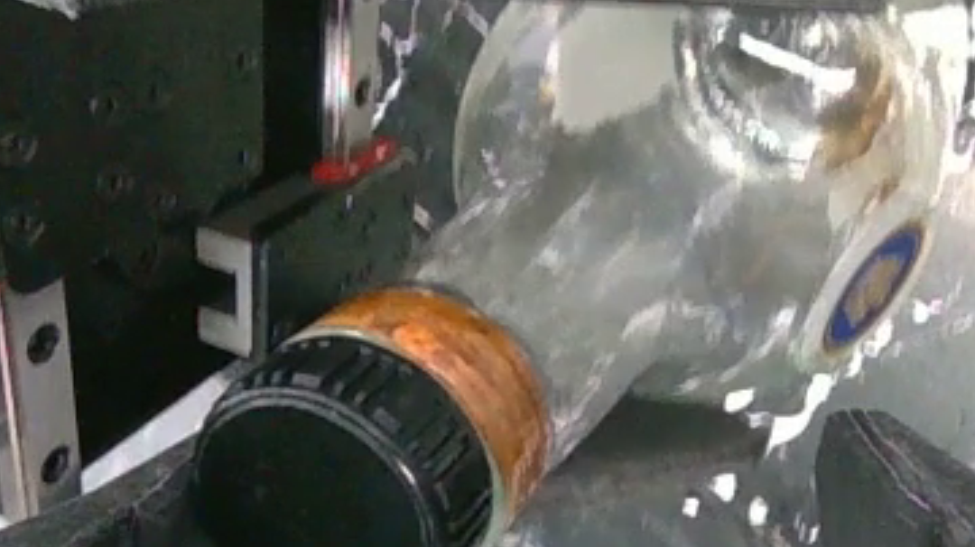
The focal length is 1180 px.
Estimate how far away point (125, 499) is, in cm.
10.6
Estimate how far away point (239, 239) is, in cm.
18.2
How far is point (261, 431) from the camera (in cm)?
12.0
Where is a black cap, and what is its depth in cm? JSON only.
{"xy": [342, 458], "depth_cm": 11.8}
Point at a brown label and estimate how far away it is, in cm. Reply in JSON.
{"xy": [421, 323], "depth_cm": 13.1}
